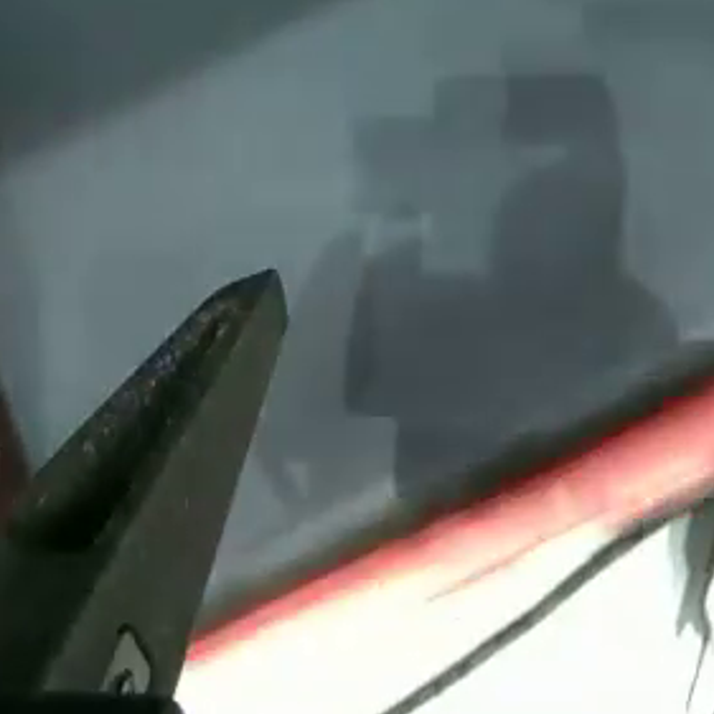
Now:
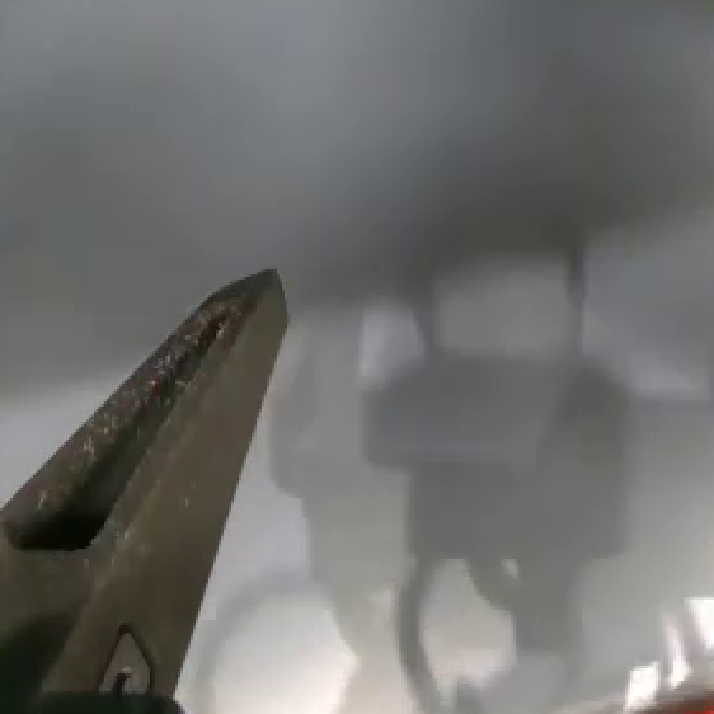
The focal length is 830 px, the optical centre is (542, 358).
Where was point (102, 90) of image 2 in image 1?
out of view
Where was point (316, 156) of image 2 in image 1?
out of view
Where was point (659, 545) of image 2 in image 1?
out of view
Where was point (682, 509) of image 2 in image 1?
out of view
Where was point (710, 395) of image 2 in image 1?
out of view
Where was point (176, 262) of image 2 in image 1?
out of view
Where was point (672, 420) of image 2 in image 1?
out of view
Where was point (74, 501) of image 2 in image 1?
on the gripper
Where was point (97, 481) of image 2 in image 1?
on the gripper
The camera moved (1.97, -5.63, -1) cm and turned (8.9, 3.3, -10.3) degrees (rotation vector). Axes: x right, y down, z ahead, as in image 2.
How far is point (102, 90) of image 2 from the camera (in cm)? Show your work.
In image 1: out of view, so can't triangulate
Estimated depth ≈ 24.6 cm
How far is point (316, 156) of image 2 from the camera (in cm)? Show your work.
In image 1: out of view, so can't triangulate
Estimated depth ≈ 24.3 cm
